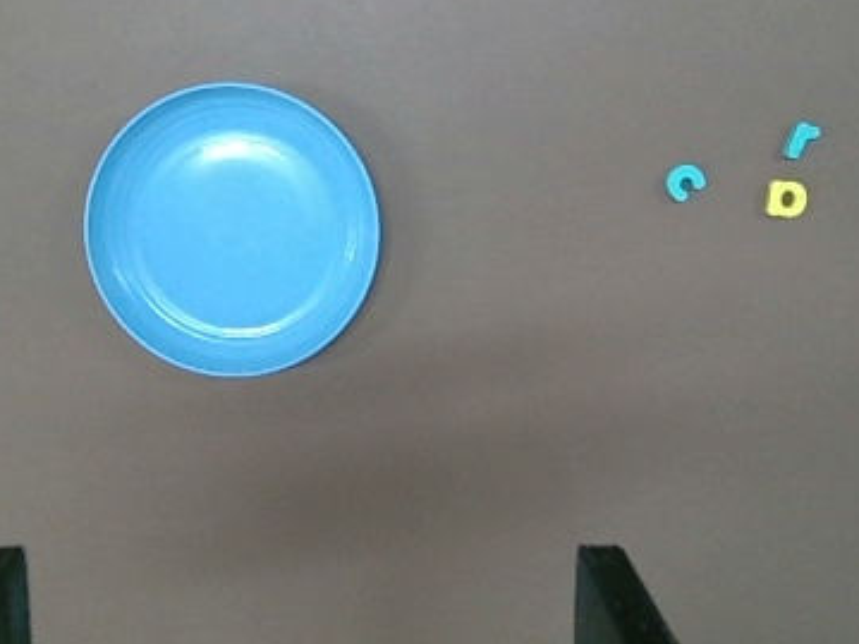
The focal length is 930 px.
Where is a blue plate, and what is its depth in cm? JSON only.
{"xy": [230, 204], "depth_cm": 63.6}
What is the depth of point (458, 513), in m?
0.66
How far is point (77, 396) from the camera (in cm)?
66.2
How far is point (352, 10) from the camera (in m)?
0.63
